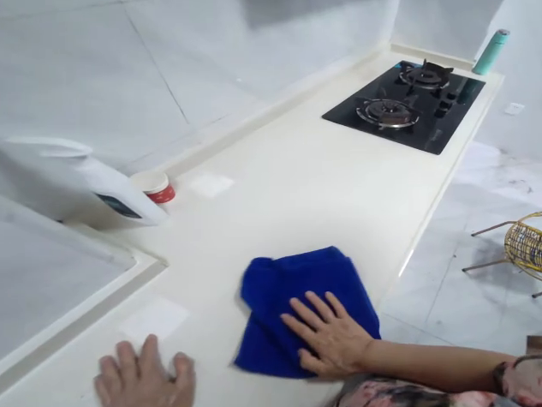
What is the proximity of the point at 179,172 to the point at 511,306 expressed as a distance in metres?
1.523

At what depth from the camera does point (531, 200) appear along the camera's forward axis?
4.741 ft

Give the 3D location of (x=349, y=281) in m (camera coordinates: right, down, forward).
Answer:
(0.147, 0.196, 0.523)

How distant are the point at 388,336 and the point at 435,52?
167.5cm

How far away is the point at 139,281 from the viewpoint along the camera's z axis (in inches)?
22.63

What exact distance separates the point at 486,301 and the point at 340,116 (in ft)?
4.125

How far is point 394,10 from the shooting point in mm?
1046

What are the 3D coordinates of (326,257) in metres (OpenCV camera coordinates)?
(0.107, 0.142, 0.549)

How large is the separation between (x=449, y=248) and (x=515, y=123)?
130.3 cm

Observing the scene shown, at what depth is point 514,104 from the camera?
1.413m

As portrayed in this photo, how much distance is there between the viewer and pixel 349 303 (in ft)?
1.601

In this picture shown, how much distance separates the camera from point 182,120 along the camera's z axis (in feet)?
2.215

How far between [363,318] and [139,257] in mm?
407

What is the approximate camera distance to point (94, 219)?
650 mm

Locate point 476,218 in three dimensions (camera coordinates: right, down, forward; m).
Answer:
(1.215, 0.130, 1.419)

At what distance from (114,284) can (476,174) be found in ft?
6.590

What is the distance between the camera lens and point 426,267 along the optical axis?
1.268 meters

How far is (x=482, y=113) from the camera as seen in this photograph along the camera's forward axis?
33.40 inches
